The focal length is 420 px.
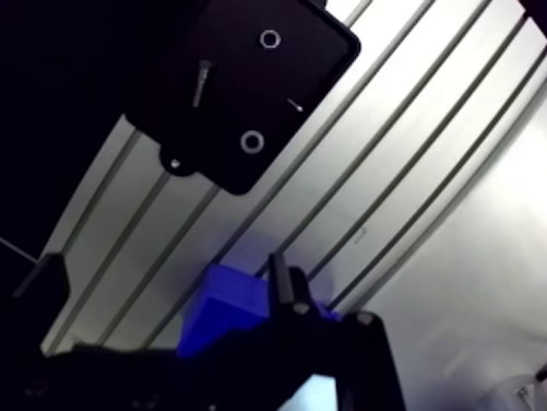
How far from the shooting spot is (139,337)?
0.50m

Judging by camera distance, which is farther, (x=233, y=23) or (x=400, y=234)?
(x=400, y=234)

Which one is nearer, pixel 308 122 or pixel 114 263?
pixel 308 122

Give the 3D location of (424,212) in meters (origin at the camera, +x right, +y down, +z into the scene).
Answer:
(0.175, 0.007, 0.463)

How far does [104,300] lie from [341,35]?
404 mm

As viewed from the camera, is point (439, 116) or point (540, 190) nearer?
point (439, 116)

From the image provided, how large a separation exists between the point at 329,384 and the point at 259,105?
379 millimetres

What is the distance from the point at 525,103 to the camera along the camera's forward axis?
1.386 feet

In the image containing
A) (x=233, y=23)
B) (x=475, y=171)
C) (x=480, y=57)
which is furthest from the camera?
(x=475, y=171)

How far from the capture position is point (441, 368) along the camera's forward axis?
21.52 inches

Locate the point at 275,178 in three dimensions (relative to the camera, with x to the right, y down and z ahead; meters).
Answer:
(0.002, -0.028, 0.434)

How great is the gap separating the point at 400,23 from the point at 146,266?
15.08 inches

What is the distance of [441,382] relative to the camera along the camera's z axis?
1.829ft

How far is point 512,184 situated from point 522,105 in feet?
0.31

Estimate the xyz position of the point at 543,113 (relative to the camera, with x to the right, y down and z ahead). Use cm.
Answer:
(32.6, -11.2, 41.9)

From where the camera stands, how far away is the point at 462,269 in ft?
1.59

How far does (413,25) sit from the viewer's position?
0.39 metres

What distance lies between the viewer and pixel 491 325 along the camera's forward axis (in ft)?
1.72

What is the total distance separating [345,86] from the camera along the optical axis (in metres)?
0.41

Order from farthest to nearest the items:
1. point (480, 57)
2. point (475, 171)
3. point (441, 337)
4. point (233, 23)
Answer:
point (441, 337)
point (475, 171)
point (480, 57)
point (233, 23)

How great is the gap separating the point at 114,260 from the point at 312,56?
31.3cm

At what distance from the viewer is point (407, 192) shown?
452 mm

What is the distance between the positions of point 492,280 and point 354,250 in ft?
0.68
